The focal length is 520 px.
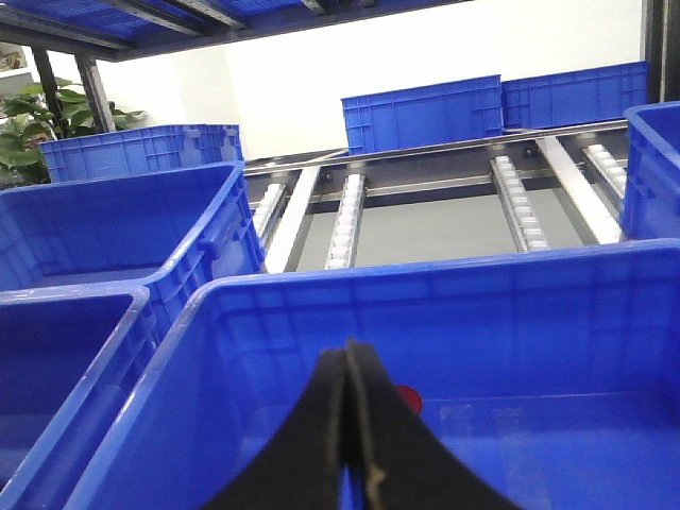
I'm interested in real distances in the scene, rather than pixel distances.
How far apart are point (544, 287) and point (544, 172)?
64.6cm

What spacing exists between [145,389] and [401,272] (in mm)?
224

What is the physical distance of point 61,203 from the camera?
0.851 m

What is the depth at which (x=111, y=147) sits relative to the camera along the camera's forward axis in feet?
5.137

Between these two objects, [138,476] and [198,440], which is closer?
[138,476]

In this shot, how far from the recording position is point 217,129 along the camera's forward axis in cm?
189.0

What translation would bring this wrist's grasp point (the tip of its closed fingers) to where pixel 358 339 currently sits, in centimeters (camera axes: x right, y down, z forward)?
(1.8, 6.0, 38.1)

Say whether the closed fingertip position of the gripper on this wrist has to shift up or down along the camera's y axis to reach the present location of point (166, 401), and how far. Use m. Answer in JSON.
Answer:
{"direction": "down", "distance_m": 0.087}

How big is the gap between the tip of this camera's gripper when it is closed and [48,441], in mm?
328

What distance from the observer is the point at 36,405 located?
0.602 metres

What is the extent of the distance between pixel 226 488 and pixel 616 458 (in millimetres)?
477

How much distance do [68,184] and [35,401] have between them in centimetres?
37.0

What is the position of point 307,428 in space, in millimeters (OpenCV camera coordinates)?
(-4, 29, 81)

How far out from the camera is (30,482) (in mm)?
331

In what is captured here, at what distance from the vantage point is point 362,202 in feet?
3.468

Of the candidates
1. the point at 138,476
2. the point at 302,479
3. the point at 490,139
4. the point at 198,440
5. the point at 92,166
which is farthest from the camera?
the point at 92,166

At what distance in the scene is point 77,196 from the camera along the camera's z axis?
0.841m

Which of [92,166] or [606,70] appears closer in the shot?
[92,166]

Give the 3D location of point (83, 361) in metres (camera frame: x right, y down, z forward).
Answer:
(-0.268, 0.126, 0.559)

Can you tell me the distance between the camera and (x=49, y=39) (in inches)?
67.70

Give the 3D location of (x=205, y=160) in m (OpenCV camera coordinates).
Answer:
(-0.441, -0.275, 1.761)

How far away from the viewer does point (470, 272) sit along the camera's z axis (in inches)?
17.68

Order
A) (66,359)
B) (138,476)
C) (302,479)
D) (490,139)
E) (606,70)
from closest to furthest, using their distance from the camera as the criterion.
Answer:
(302,479)
(138,476)
(66,359)
(490,139)
(606,70)

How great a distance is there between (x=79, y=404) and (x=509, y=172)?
2.827ft

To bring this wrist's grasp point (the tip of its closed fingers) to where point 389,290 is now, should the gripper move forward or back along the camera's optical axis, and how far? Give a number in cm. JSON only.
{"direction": "forward", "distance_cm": 35.0}

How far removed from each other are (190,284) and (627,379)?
446 millimetres

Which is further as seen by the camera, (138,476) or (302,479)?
(138,476)
